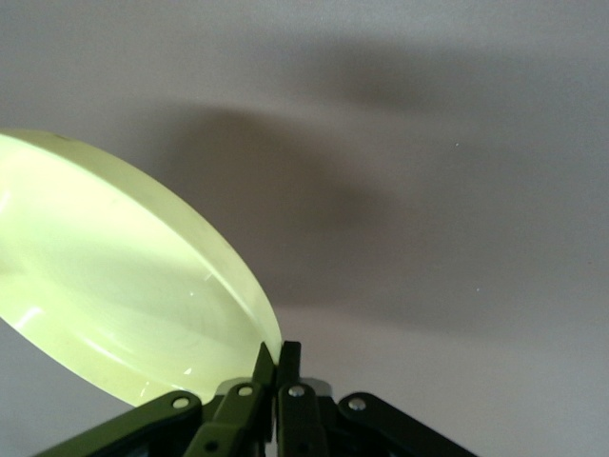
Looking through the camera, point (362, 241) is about 31 cm away.
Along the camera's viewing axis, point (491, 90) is 25 cm out.
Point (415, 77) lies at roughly 25 cm from the camera.
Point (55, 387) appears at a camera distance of 47 cm.
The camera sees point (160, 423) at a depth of 10 cm.
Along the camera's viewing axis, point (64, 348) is 20 cm out.
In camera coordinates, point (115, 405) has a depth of 47 cm.
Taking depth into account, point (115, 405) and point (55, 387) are 8 cm apart.
